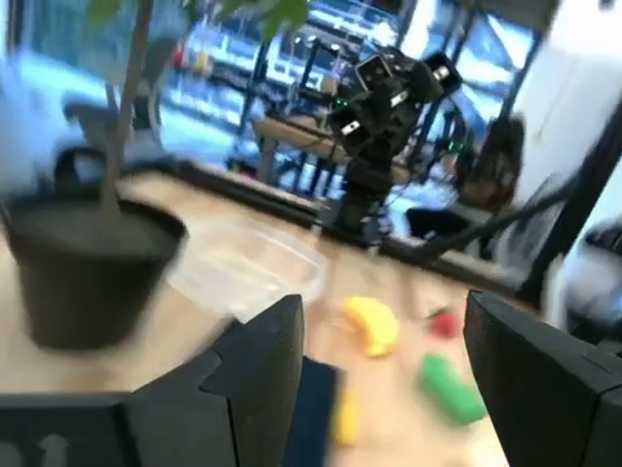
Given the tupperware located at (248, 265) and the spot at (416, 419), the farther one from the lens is the tupperware located at (248, 265).
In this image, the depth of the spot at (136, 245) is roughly 334 mm.
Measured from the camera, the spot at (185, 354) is 362 mm away.
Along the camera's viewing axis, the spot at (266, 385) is 73 mm out.
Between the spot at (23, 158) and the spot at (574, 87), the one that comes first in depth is the spot at (23, 158).
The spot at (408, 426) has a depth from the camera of 361 mm.
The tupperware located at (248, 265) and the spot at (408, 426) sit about 283 mm from each other.
